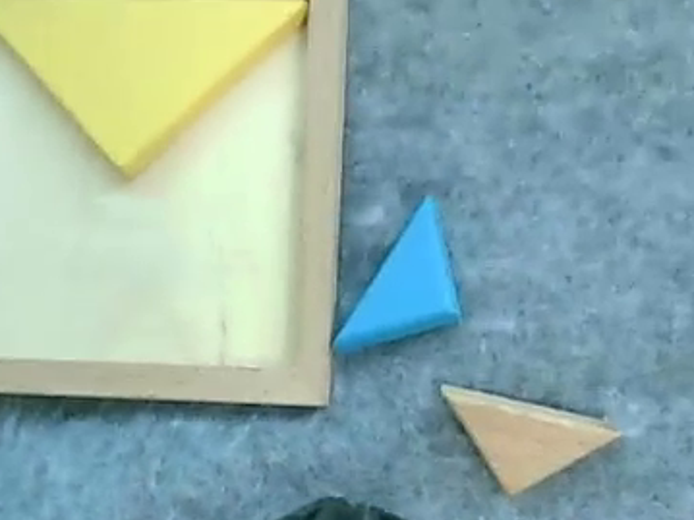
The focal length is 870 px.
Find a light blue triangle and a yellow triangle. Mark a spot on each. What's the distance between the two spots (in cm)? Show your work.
Light blue triangle: at (404, 287), depth ≈ 22.7 cm
Yellow triangle: at (130, 57), depth ≈ 23.5 cm
Gap in the image plane ≈ 9.6 cm
Depth gap = 23.5 − 22.7 = 0.8 cm
Distance = √(gap in the image plane² + depth gap²) = √(9.6² + 0.8²) = 9.6 cm
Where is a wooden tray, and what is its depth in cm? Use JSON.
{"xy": [323, 184], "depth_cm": 23.2}
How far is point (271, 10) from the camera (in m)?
0.234
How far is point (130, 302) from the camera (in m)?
0.237
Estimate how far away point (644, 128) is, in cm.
23.7
